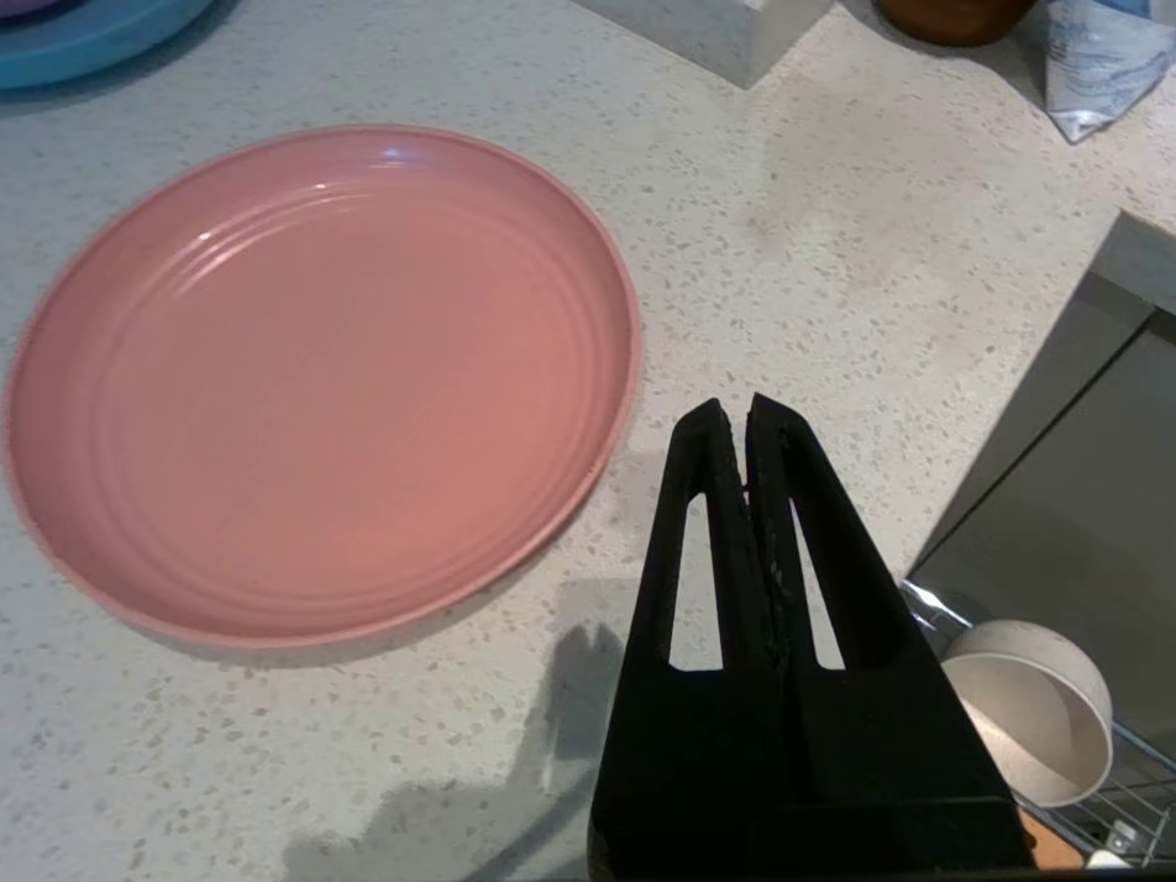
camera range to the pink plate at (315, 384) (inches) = 11.4
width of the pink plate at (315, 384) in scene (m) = 0.204
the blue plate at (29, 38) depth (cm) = 34.7
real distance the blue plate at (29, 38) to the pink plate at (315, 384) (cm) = 22.3
